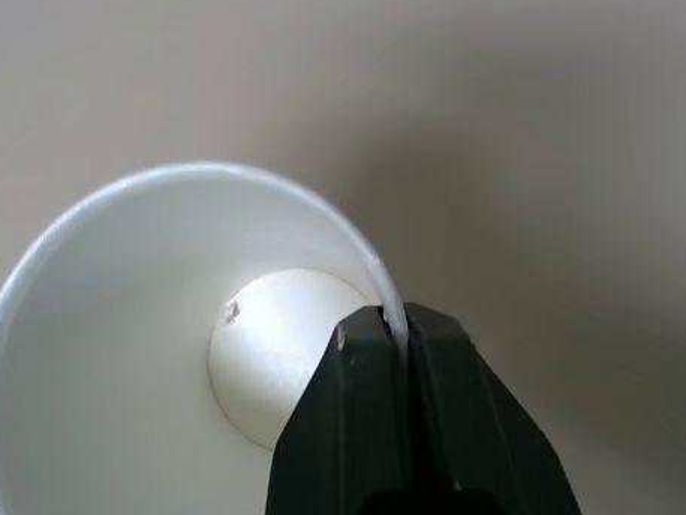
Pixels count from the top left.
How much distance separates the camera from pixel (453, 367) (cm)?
Estimated at 7.2 cm.
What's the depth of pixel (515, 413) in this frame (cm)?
Estimated at 6.7 cm.
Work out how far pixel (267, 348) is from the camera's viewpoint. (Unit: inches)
It's roughly 5.8 in from the lens.
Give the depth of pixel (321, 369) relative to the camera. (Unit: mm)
Roughly 73 mm from the viewpoint.
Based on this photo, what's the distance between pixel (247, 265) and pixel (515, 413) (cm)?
They're about 8.2 cm apart.
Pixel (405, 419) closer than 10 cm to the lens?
yes
